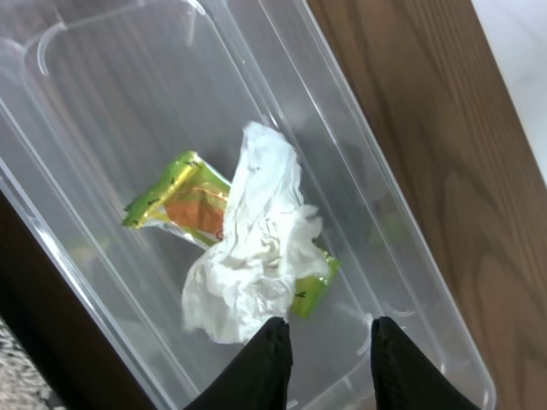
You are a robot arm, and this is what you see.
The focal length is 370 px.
| jaw alignment to the rice at pixel <2, 385> | 0.18m to the left; 0.11m down |
